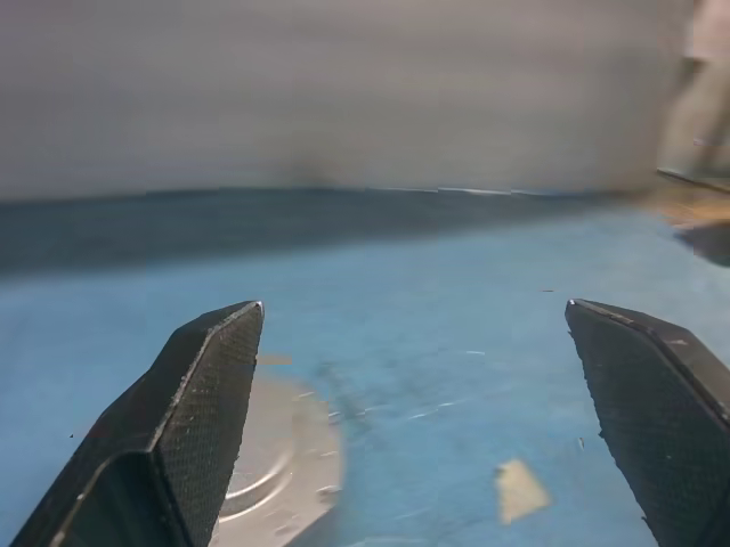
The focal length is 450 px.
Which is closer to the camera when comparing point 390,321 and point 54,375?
point 54,375

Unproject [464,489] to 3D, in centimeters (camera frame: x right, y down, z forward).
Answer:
(4.5, 9.9, 20.9)

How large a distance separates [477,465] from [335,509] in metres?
0.074

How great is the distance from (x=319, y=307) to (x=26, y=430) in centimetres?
19.2

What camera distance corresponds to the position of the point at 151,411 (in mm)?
63

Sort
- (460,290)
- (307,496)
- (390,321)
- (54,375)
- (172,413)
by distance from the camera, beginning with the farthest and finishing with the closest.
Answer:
(460,290) > (390,321) > (54,375) > (307,496) > (172,413)

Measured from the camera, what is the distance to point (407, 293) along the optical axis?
381 millimetres

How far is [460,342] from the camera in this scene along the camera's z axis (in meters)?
0.321

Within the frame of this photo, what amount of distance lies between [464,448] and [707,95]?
0.956m

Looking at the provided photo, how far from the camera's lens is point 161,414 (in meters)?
0.062

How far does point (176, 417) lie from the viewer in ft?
0.208

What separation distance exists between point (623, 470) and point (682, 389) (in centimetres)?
2.5

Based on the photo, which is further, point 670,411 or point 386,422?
point 386,422

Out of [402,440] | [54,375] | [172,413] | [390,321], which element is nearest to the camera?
[172,413]

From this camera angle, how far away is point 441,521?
194 millimetres

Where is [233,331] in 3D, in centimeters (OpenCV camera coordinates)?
(-2.6, 1.0, 8.7)

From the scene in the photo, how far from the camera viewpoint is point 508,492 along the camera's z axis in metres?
0.208

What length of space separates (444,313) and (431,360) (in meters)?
0.065

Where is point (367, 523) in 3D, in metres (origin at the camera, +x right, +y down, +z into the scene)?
(0.000, 0.106, 0.192)

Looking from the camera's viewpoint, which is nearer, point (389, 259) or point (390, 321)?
point (390, 321)

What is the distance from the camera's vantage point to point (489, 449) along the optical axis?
23.2cm

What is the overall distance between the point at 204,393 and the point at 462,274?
1.218 feet

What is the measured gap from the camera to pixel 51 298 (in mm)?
330
